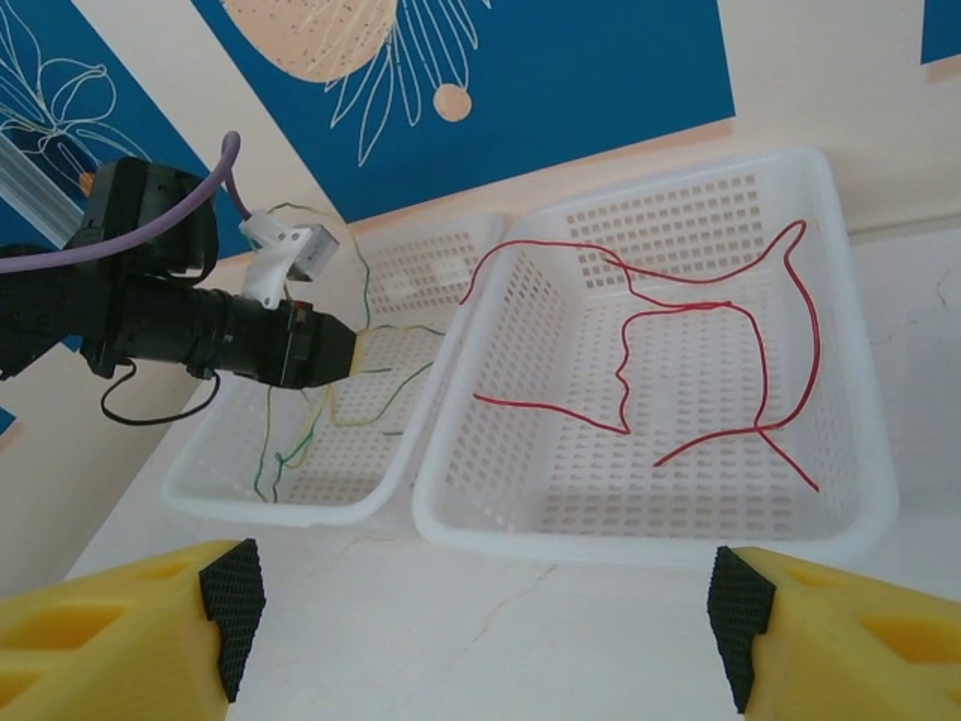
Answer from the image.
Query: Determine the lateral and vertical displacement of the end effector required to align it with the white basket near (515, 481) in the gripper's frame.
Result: Right: 2.5 cm / down: 21.4 cm.
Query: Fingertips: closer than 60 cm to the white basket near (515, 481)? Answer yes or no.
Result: Yes.
